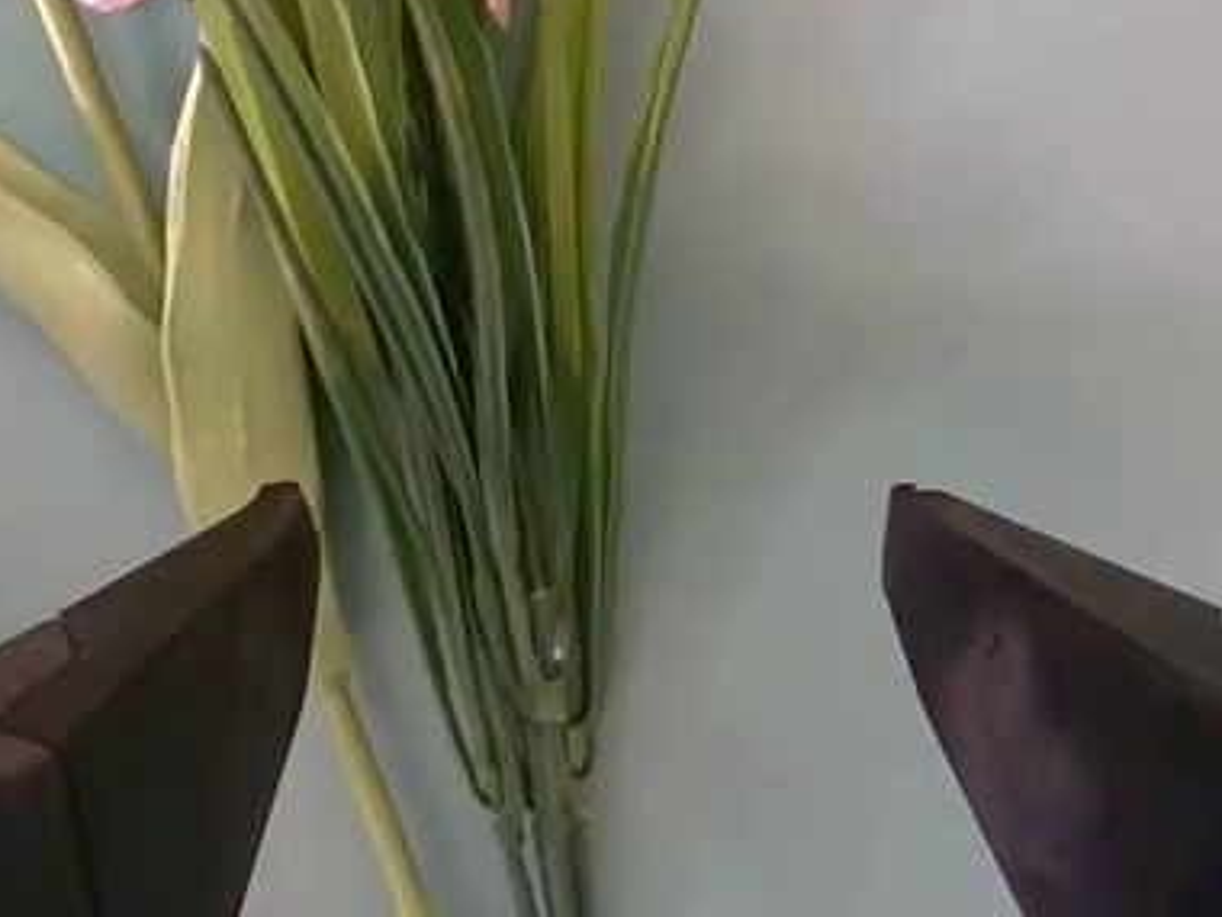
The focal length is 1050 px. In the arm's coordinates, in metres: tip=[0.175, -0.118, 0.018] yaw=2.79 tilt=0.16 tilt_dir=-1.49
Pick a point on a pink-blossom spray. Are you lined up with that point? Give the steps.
Pink-blossom spray: at (445, 307)
Going straight down, the gripper lands at: (607, 470)
Offset right in the picture ≈ -0.018 m
Offset up in the picture ≈ 0.021 m
Picture right, in the arm's axes = (cos(yaw), sin(yaw)) = (cos(2.79), sin(2.79)) = (-0.939, 0.344)
Picture up, in the arm's axes = (-sin(yaw), cos(yaw)) = (-0.344, -0.939)
Move = offset right × picture right + offset up × picture up = -0.018 × (-0.939, 0.344) + 0.021 × (-0.344, -0.939) = (0.010, -0.026) m
Goal = tip + move = (0.175, -0.118) + (0.010, -0.026) = (0.185, -0.144) m
Length of the move = √(0.010² + (-0.026)²) = 0.028 m
Lined up (within 0.02 m)? 0.028 ≥ 0.02, so no
